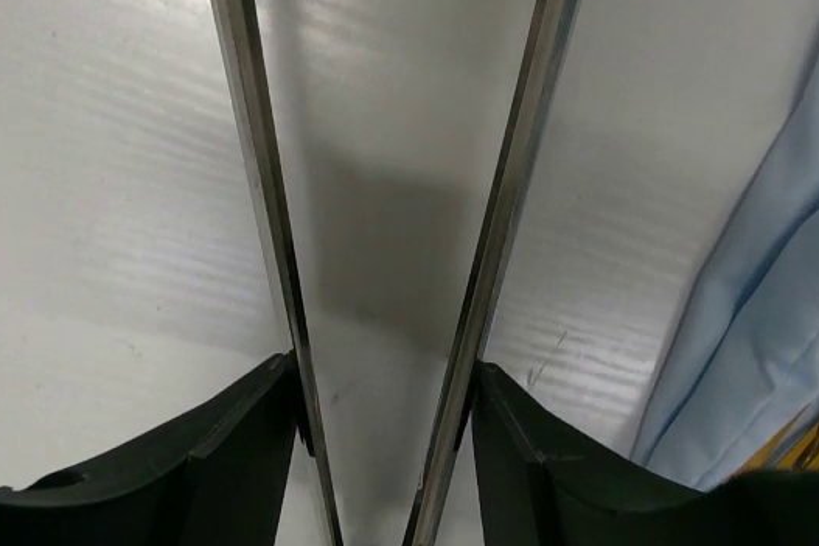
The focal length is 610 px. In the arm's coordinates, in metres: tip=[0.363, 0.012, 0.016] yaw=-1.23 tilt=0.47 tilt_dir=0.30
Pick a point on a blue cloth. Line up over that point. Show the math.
Blue cloth: pixel (794, 315)
Spot straight below the gripper: (381, 363)
Offset right in the picture ≈ 0.088 m
Offset up in the picture ≈ 0.022 m
Picture right, in the arm's axes = (cos(yaw), sin(yaw)) = (cos(-1.23), sin(-1.23)) = (0.334, -0.942)
Picture up, in the arm's axes = (-sin(yaw), cos(yaw)) = (0.942, 0.334)
Move = offset right × picture right + offset up × picture up = 0.088 × (0.334, -0.942) + 0.022 × (0.942, 0.334) = (0.050, -0.076) m
New position = tip + move = (0.363, 0.012) + (0.050, -0.076) = (0.413, -0.064) m
Length of the move = √(0.050² + (-0.076)²) = 0.091 m
Already lined up (within 0.02 m)? 0.091 ≥ 0.02, so no
